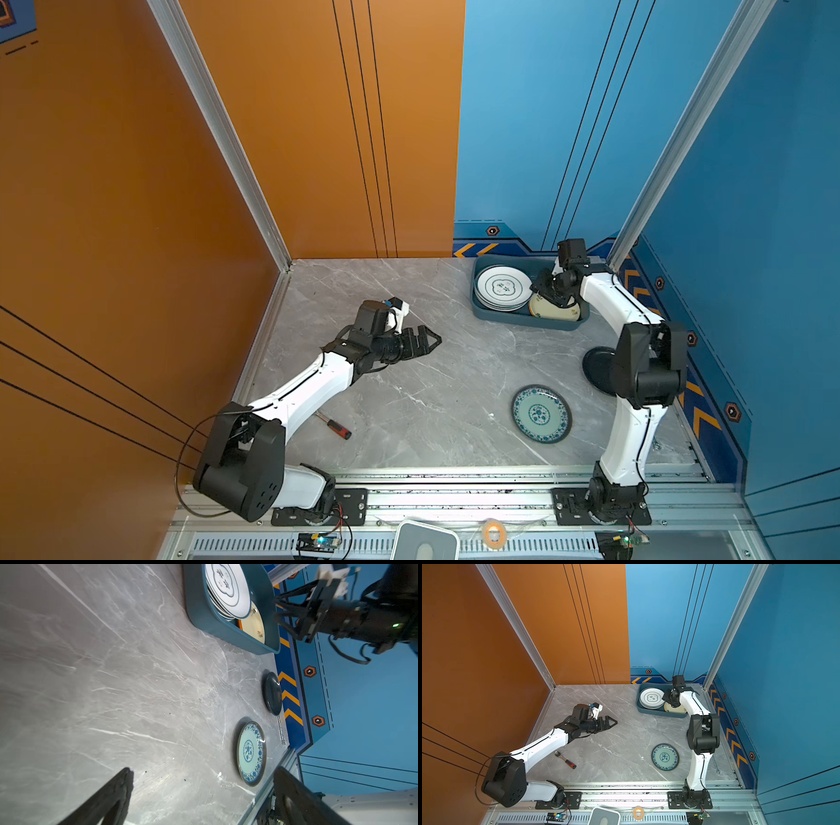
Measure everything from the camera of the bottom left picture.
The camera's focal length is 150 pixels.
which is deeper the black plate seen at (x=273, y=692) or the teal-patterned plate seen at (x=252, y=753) the black plate
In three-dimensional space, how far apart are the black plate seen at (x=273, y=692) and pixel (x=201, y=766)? ~0.411 metres
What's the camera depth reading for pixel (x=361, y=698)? ~0.525 metres
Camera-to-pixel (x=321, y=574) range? ~0.304 metres
